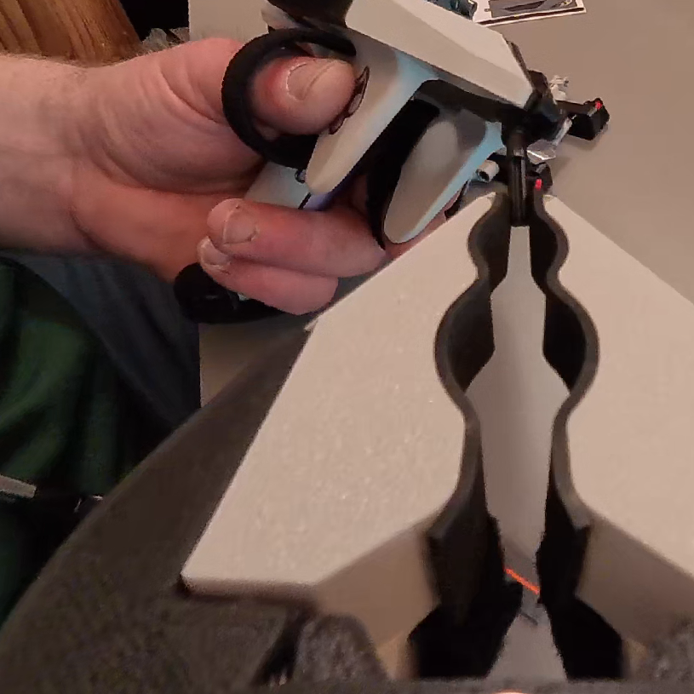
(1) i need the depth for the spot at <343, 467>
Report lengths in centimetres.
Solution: Somewhere near 8 centimetres.
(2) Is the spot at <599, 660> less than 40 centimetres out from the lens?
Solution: yep
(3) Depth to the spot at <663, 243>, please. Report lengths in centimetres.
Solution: About 27 centimetres.
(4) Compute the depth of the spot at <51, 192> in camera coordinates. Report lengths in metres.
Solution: 0.29 metres, roughly.
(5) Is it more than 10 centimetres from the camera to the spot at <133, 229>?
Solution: yep
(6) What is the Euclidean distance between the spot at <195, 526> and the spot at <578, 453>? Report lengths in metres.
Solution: Around 0.04 metres.
